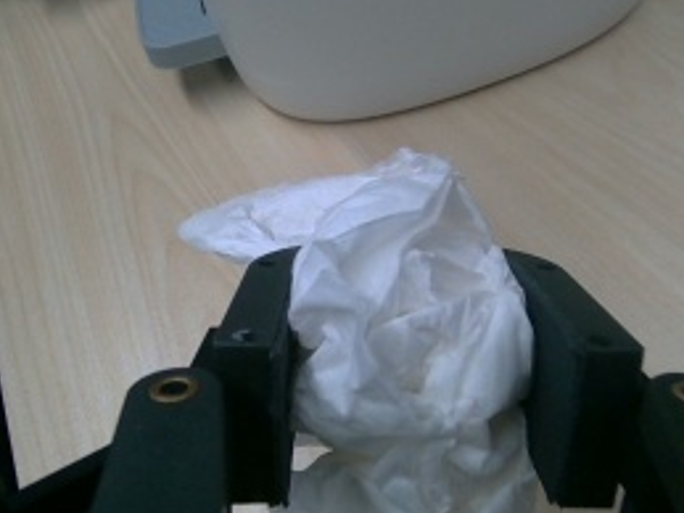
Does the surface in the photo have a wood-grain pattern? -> Yes, it does
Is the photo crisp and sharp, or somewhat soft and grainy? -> Somewhat soft and grainy
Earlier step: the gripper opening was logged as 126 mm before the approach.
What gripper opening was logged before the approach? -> 126 mm
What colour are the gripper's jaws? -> Black
Seen from the camera, which is farther off, the spot at pixel 640,387 or the spot at pixel 136,120? -> the spot at pixel 136,120
Which is nearest the camera out of the crumpled white tissue at 405,318 and the spot at pixel 215,146? -> the crumpled white tissue at 405,318
